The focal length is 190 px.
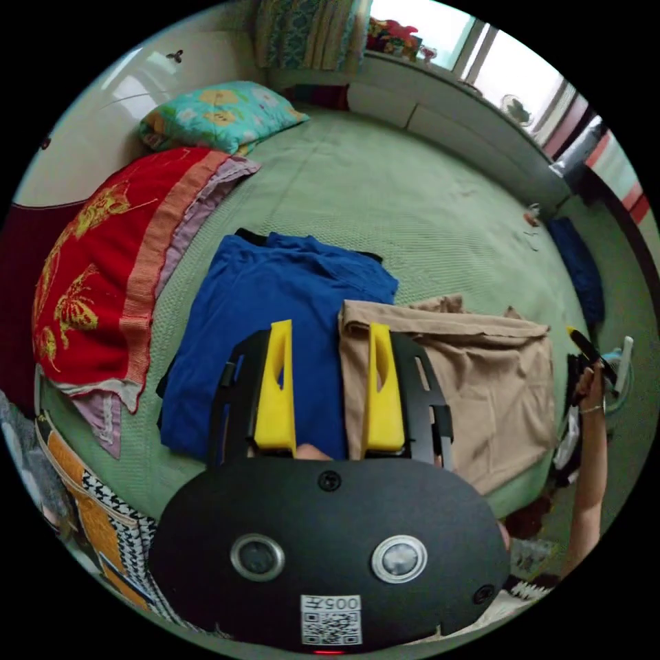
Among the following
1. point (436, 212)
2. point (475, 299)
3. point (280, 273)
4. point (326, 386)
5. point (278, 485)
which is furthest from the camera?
point (436, 212)

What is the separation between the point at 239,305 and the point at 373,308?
0.538 feet

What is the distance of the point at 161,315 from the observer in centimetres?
21.7

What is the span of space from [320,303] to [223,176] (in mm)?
340

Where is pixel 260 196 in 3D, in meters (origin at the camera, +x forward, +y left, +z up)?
(0.313, 0.146, 0.275)

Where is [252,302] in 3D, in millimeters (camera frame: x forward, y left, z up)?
(217, 97, 36)

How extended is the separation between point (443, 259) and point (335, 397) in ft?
1.04

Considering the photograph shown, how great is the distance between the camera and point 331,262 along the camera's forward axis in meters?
0.26

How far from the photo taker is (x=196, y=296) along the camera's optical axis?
0.641 feet

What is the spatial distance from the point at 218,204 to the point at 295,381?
1.238 feet

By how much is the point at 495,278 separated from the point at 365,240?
320 millimetres

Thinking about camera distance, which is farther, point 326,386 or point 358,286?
point 358,286

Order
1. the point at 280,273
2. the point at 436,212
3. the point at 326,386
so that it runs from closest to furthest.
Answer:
1. the point at 326,386
2. the point at 280,273
3. the point at 436,212

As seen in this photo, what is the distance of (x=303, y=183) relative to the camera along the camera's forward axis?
1.119 feet

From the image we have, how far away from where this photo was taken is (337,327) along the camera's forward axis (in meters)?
0.22

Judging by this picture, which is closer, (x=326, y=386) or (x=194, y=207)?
(x=326, y=386)

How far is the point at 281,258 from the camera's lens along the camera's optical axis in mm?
248

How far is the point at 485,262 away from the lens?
35.0 cm

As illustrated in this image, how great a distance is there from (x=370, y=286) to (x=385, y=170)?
0.44 meters

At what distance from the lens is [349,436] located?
0.631ft

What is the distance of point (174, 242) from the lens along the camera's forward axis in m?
0.23

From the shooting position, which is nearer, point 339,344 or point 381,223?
point 339,344

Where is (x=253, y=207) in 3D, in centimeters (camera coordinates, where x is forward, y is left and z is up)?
(30.0, 15.2, 23.7)
